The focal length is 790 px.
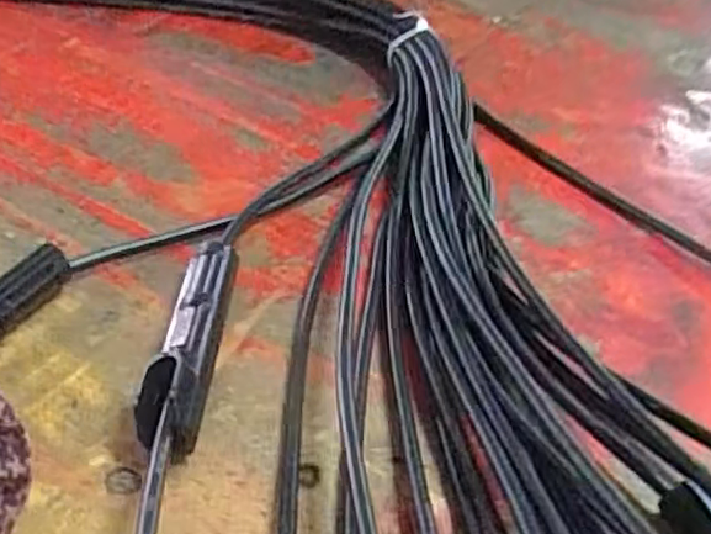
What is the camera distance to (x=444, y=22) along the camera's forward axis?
869 millimetres

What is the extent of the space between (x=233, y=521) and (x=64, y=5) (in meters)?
0.58

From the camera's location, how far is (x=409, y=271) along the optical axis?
1.776ft

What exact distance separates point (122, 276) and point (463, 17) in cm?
53.0

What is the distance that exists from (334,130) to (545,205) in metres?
0.17

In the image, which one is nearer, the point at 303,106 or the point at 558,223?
the point at 558,223

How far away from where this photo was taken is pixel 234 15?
0.80 meters

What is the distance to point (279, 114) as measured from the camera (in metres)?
0.68

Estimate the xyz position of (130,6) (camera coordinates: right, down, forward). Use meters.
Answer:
(-0.223, -0.254, 0.782)

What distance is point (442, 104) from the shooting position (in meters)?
0.69

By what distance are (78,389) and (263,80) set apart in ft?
1.25

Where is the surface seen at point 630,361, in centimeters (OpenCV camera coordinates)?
(16.4, 6.1, 52.9)

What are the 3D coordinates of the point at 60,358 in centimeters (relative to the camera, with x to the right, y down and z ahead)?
(-17.0, 5.2, 43.2)

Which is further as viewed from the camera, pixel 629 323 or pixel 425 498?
pixel 629 323

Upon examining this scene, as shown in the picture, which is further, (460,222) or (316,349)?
(460,222)

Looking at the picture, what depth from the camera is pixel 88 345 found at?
44.3cm

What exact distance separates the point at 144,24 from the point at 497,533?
592mm

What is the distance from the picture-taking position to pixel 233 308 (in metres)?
0.49

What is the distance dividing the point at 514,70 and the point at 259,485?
0.55 metres

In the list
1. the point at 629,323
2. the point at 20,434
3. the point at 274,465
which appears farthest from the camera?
the point at 629,323

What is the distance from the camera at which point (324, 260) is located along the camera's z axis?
54.6 cm

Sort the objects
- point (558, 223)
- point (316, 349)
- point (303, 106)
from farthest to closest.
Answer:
point (303, 106), point (558, 223), point (316, 349)

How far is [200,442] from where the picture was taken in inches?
16.08
